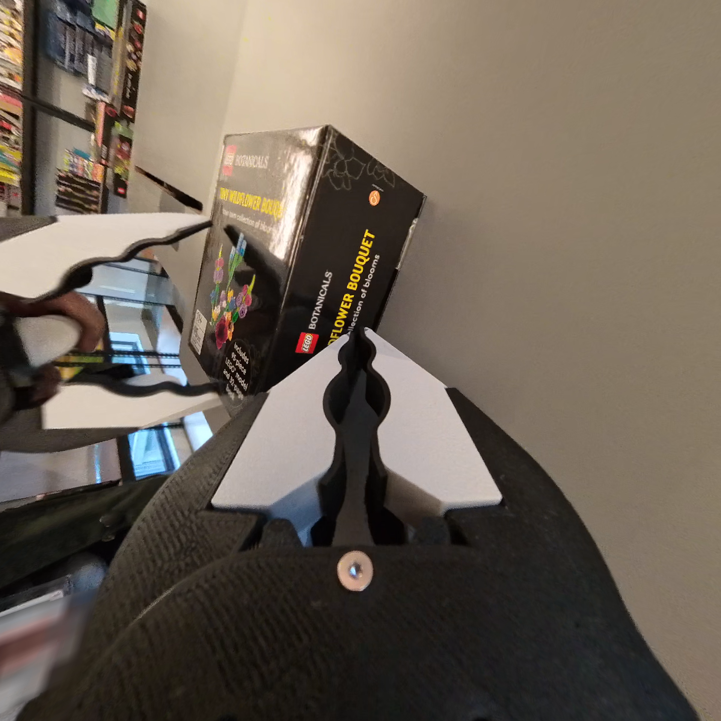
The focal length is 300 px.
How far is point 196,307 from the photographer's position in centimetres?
20.1

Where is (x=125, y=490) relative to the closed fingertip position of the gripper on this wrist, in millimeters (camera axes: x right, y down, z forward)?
(-309, 185, 247)

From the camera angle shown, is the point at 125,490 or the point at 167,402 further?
the point at 125,490

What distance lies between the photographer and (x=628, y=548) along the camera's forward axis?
0.298 ft

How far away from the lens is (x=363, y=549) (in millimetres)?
53

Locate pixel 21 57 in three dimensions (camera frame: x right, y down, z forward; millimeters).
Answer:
(-2665, -2379, 2376)

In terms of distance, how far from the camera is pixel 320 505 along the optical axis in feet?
0.23

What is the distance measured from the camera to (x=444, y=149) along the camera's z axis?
5.56 inches

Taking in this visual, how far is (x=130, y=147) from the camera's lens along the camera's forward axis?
1.24 m

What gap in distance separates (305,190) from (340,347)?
0.06 m

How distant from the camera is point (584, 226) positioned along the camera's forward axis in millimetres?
102

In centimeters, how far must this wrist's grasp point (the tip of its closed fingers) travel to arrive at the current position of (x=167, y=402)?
11.8

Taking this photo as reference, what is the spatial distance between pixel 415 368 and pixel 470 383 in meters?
0.04

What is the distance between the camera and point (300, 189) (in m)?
0.12

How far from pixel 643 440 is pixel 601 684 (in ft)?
0.25

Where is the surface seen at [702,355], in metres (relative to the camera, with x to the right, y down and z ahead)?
(0.093, -0.001, 0.082)

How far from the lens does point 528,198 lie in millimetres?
115

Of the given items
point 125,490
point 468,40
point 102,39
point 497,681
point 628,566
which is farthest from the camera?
point 102,39

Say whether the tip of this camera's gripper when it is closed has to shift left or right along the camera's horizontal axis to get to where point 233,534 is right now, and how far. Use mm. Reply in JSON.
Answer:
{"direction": "left", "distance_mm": 23}

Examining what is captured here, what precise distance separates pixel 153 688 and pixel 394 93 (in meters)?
0.23

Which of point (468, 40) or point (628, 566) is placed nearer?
point (628, 566)

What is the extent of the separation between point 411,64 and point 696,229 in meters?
0.15

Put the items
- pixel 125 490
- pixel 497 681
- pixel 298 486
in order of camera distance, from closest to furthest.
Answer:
pixel 497 681 < pixel 298 486 < pixel 125 490

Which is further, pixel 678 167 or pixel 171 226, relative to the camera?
pixel 171 226

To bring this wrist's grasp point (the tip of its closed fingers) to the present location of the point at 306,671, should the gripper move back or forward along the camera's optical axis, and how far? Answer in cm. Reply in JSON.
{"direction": "back", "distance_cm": 11.3}

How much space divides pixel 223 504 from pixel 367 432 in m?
0.11

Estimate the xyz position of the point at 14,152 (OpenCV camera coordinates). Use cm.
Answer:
(-294.4, -176.6, 257.0)
